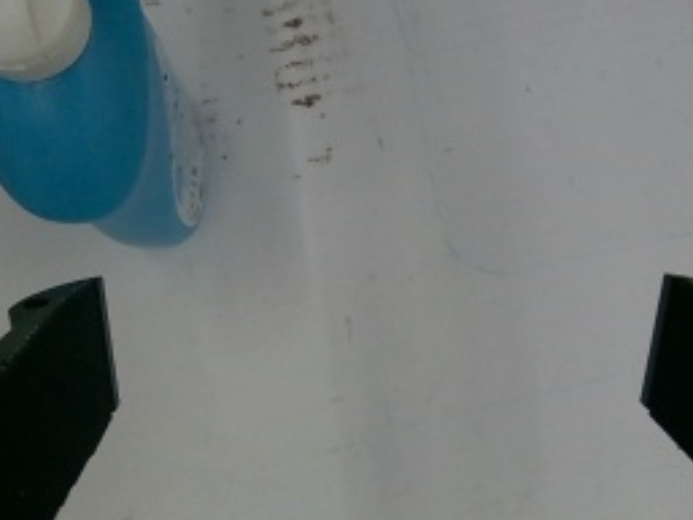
Checking: how far is pixel <648, 119> from my camera right now? Round it.

36 centimeters

how far away is the bottle at pixel <82, 114> from the camera in this shot
Round it.

15 centimeters

What's the distance to pixel <486, 254> from the camera position? Round it.

34 centimeters

Give me the depth of pixel <173, 268>. Round it.

32 centimeters

What's the distance from my viewpoint to pixel <573, 257>? Round it.

35 centimeters

